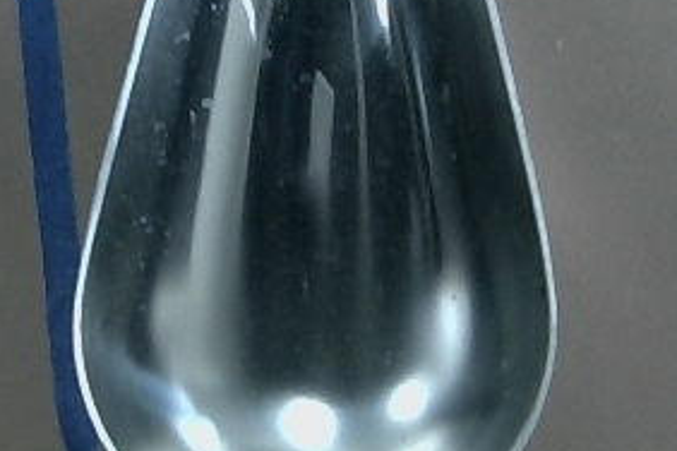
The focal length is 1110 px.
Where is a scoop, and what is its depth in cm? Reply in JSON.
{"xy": [318, 301], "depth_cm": 24.7}
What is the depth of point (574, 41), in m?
0.27
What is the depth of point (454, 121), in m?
0.25
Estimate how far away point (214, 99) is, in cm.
25.3
